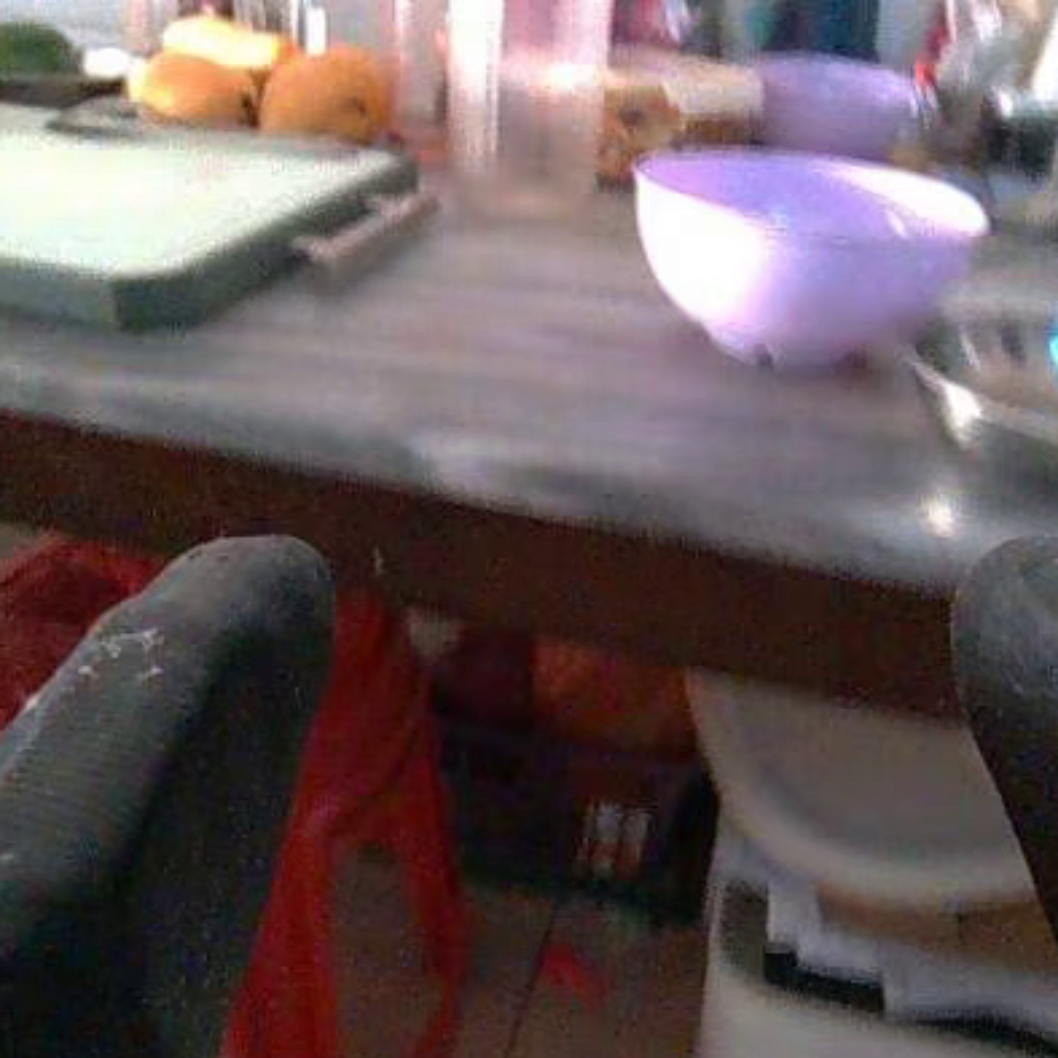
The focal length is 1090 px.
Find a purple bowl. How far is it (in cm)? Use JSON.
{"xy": [806, 261], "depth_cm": 37.1}
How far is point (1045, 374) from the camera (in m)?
0.405
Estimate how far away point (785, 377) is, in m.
0.409
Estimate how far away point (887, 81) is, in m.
0.778
